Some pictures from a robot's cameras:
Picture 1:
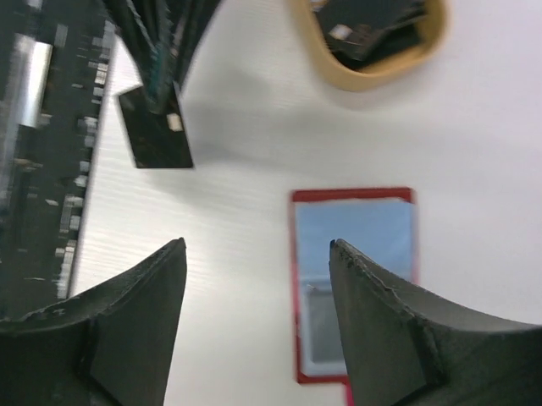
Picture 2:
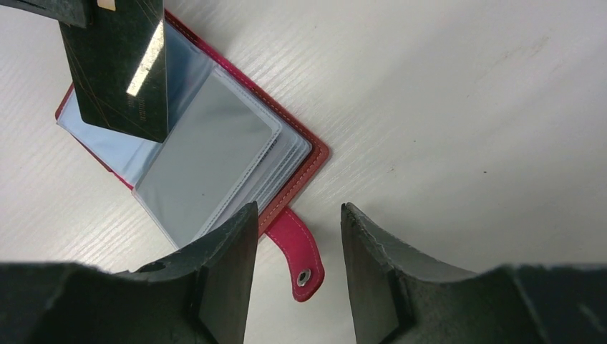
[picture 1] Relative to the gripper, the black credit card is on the right.
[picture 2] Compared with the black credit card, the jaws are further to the right in the image.
